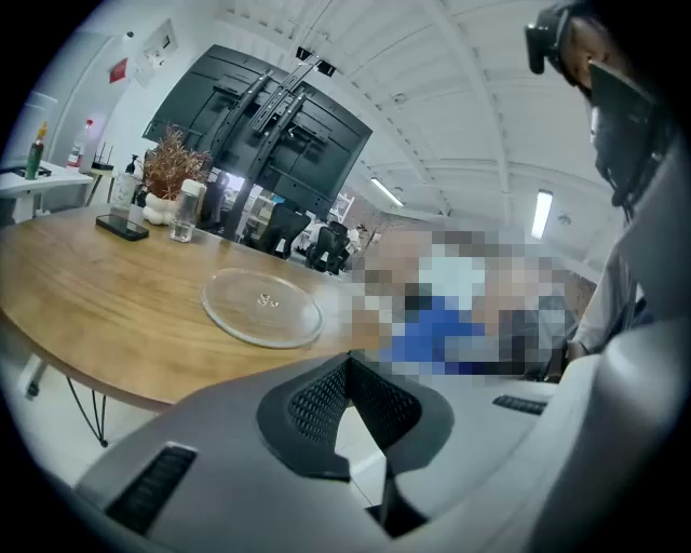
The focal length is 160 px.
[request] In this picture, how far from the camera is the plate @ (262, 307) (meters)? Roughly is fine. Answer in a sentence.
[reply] From the viewpoint of this photo, the plate @ (262, 307) is 0.29 meters away.
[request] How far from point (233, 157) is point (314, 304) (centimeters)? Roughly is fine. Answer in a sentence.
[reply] The actual distance between point (314, 304) and point (233, 157) is close to 81 centimeters.
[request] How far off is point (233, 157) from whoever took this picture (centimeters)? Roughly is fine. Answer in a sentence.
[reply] In this image, the depth of point (233, 157) is roughly 58 centimeters.
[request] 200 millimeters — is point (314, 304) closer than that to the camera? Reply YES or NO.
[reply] NO
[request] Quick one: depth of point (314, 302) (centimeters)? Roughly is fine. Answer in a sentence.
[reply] Point (314, 302) is at a depth of 42 centimeters.
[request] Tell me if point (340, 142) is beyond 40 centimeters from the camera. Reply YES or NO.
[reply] YES
